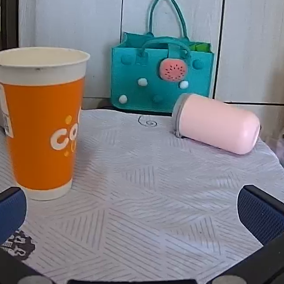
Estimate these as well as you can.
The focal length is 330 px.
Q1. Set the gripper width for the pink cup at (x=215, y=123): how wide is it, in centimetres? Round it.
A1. Roughly 6cm.

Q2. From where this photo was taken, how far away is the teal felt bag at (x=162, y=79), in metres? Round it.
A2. Roughly 0.95m.

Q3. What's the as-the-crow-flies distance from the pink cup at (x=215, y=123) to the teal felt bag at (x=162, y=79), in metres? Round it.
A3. Roughly 0.53m.

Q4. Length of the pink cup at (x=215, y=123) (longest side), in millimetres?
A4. Roughly 124mm.

